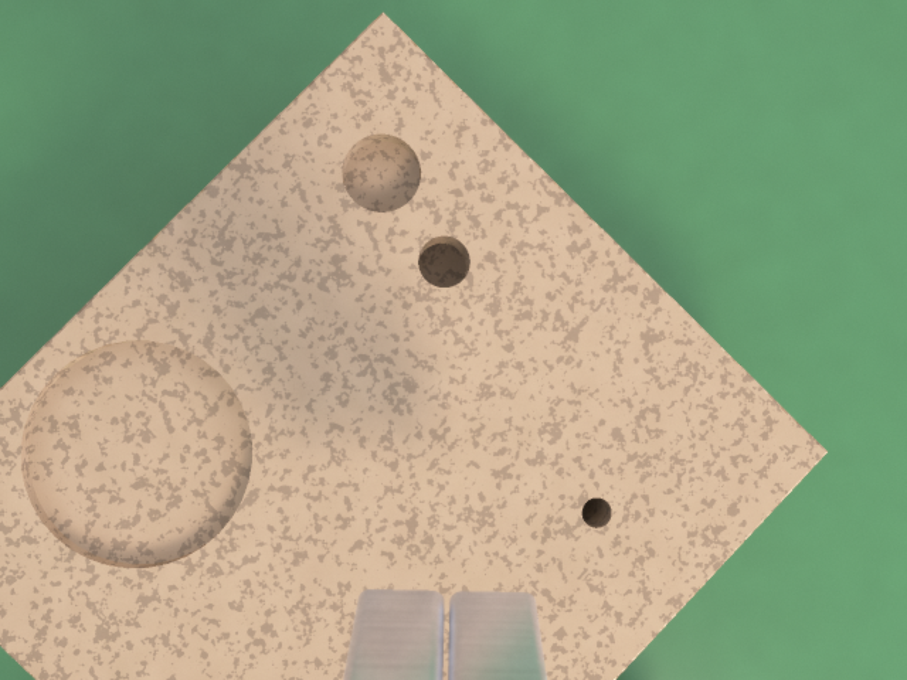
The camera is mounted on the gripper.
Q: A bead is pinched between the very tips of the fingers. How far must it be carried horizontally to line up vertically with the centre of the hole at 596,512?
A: around 1.2 in
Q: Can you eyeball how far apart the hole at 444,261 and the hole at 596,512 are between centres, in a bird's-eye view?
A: around 2.2 in
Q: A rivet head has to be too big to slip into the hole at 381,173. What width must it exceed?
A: around 0.6 in
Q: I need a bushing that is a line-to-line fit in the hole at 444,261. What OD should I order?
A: around 0.4 in
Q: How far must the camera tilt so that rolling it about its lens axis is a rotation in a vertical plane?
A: around 86 degrees
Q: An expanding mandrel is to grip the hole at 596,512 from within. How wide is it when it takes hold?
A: around 0.2 in
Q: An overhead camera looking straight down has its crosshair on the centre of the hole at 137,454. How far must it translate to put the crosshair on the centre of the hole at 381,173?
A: around 2.7 in
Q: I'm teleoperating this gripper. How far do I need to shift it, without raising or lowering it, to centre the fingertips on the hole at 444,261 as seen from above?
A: around 2.3 in
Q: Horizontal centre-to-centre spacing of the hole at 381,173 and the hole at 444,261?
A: around 0.8 in
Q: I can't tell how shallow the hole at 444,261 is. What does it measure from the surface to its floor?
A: around 0.4 in
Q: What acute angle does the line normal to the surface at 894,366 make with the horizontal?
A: around 90 degrees
